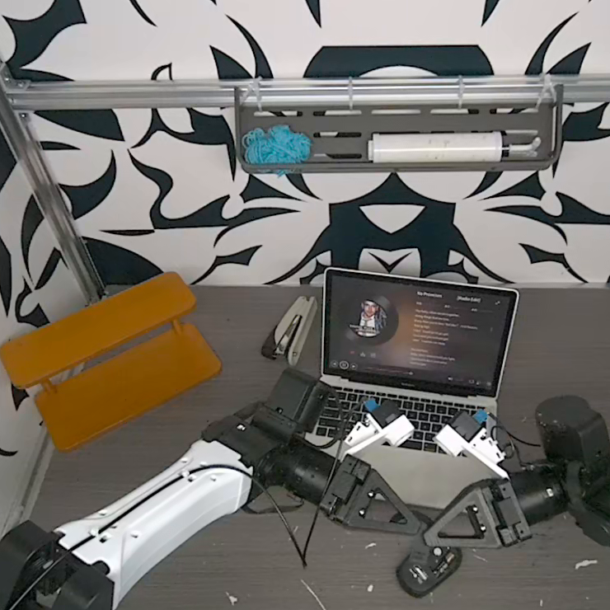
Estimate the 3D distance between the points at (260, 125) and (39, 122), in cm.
35.9
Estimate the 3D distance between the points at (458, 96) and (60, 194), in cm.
69.6
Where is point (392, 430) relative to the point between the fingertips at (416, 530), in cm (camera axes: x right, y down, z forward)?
-2.4, -10.4, 2.7
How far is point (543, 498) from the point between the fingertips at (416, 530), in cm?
13.8
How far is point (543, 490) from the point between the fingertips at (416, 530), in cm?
14.1
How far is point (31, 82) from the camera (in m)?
0.932
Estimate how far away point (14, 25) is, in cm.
87.8
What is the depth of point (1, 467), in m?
0.961
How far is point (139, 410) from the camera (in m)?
1.047
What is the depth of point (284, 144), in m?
0.920
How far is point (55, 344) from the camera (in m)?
0.953
